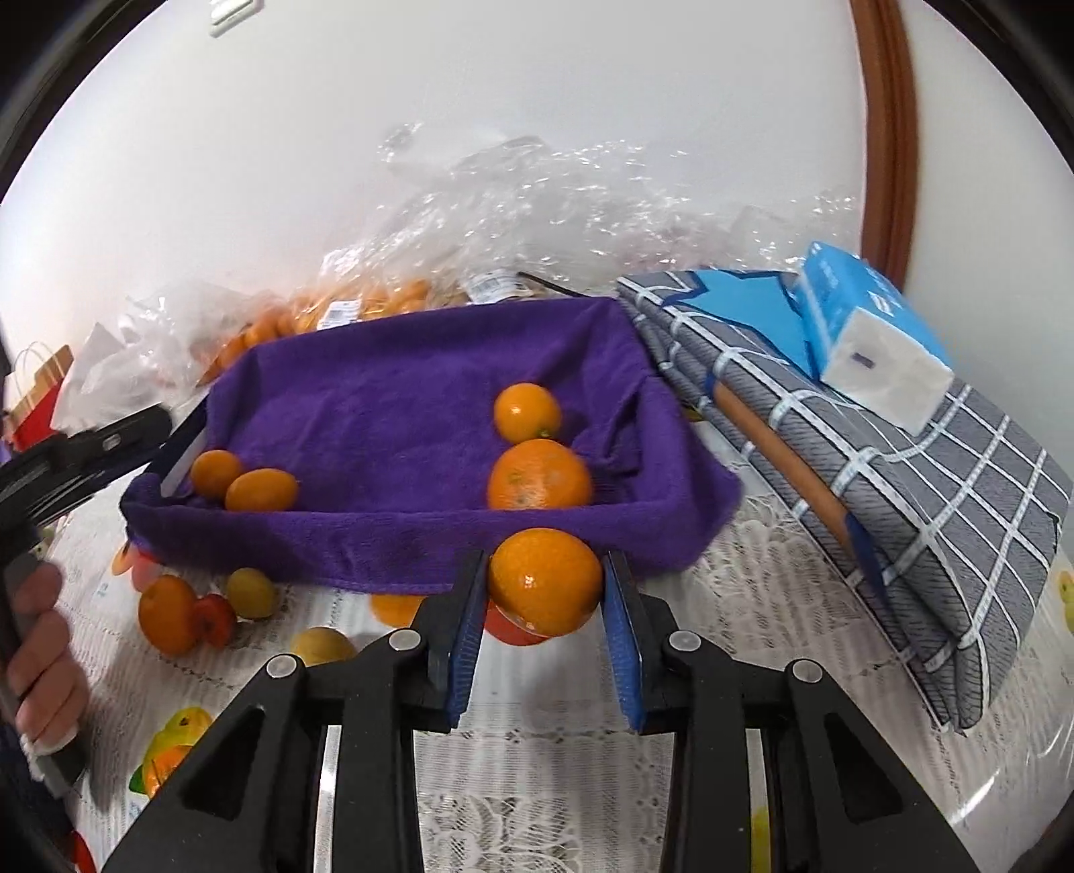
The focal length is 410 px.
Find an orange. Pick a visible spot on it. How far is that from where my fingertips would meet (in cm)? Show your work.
Where the fingertips would meet: pixel (549, 571), depth: about 12.9 cm
Orange: pixel (538, 474), depth: about 15.4 cm
Forward = object depth - fingertip depth = 15.4 - 12.9 = 2.5 cm
Right of the fingertips: about -0.4 cm
Down from the fingertips: about -3.0 cm
Distance = sqrt(forward^2 + right^2 + down^2) = sqrt(2.5^2 + (-0.4)^2 + (-3.0)^2) = 3.9 cm
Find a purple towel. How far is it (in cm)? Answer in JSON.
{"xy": [378, 414], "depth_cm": 25.5}
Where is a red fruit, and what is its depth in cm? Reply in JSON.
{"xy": [214, 616], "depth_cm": 12.8}
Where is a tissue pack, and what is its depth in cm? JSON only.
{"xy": [870, 346], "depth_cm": 17.2}
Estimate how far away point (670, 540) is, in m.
0.144
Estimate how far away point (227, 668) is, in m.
0.127
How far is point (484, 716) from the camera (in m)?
0.120
